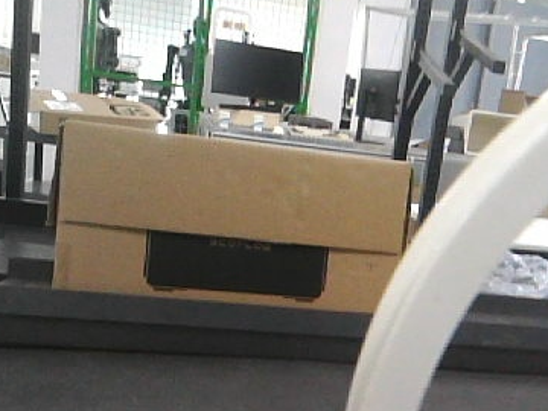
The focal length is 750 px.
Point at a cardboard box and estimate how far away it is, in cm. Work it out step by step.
Pixel: (172, 216)
Endpoints: (58, 204), (404, 233)
Size in the image = sqrt((404 - 58)^2 + (233 - 204)^2) = 347 px
Physical size ≈ 44.7 cm
Depth = focal length * physical size / size in the image = 750 * 44.7 / 347 = 96.6 cm
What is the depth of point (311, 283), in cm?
102.6
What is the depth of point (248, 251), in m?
0.997
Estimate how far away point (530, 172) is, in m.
0.085
